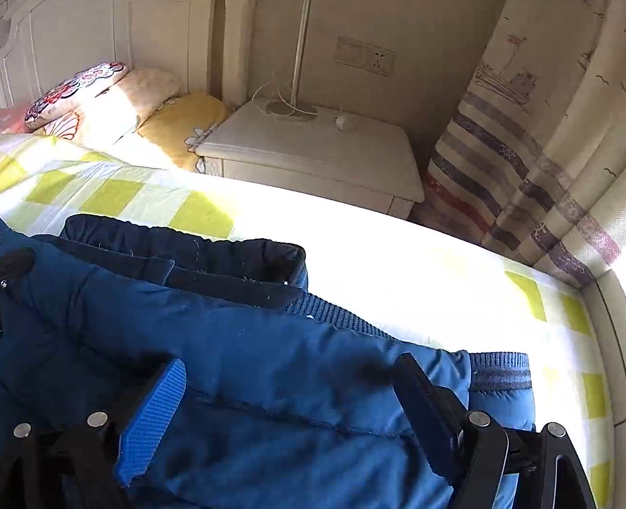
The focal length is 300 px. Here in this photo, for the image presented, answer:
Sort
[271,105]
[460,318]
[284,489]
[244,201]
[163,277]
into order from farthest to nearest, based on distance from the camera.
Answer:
[271,105], [244,201], [460,318], [163,277], [284,489]

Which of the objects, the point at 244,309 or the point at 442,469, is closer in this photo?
the point at 442,469

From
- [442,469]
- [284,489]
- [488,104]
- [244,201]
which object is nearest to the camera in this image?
[442,469]

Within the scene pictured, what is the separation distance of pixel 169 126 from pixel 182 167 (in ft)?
0.640

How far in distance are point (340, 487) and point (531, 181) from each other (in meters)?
0.561

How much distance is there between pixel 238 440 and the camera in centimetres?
9.6

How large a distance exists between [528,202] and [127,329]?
60.2 cm

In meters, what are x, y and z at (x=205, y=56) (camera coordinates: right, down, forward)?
(-0.322, -0.640, 0.739)

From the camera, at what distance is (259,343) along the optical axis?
0.375 ft

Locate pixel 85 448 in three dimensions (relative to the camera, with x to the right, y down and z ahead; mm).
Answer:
(-57, 48, 45)

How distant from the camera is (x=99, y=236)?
0.601 feet

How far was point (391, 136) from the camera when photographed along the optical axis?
80.1cm

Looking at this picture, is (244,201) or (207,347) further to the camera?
(244,201)

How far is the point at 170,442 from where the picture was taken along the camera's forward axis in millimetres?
90

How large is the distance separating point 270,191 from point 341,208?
71mm

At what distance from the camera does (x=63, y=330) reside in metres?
0.107

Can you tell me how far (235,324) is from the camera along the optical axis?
0.383ft

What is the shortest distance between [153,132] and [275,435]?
794 millimetres

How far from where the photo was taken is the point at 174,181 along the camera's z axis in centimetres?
27.8

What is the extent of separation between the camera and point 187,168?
60.3 centimetres

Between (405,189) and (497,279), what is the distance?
0.393 m

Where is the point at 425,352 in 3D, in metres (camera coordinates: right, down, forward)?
(0.058, 0.048, 0.136)

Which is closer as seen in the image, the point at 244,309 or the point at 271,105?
the point at 244,309
